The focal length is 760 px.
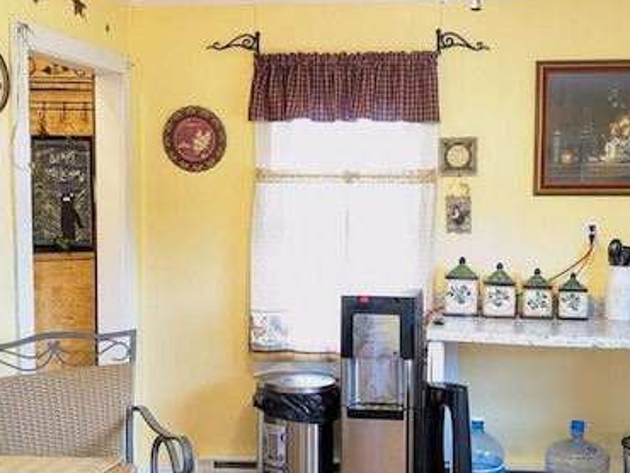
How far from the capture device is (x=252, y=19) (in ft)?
12.3

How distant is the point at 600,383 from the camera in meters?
3.44

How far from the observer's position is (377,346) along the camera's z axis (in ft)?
10.5

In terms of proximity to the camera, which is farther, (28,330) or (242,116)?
(242,116)

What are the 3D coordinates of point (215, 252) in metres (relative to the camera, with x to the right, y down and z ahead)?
(-0.48, 0.08, 3.81)

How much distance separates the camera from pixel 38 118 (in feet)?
15.4

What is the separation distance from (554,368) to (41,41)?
8.57 feet

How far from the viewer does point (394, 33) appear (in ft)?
11.8

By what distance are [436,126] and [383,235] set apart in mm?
567

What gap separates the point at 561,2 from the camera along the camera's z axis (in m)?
3.43

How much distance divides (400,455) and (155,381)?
1392 millimetres

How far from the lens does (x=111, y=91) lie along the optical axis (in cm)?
376

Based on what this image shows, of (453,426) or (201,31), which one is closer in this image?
(453,426)

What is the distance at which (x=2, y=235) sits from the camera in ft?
9.60

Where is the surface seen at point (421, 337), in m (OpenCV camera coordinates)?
(0.45, 0.43, 3.17)

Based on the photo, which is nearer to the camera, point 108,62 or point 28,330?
point 28,330

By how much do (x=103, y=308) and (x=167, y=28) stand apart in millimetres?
1402

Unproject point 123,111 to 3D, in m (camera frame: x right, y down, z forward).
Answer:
(-0.90, -0.59, 3.76)

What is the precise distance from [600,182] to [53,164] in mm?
3111

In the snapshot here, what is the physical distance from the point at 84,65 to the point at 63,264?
138cm

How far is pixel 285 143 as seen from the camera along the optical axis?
12.0 feet
